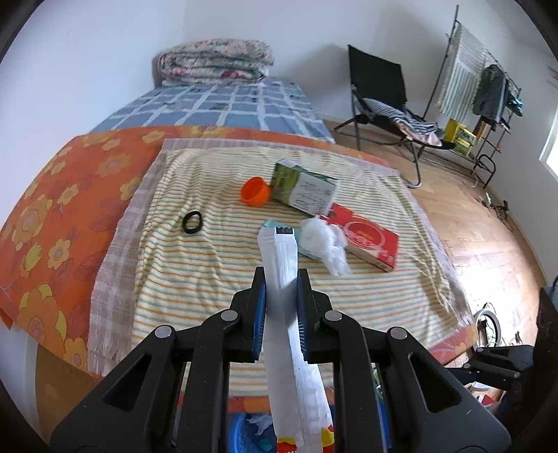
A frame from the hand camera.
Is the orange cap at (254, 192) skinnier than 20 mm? no
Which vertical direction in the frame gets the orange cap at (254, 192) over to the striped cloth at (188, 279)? down
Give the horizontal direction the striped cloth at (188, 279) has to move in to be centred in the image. right
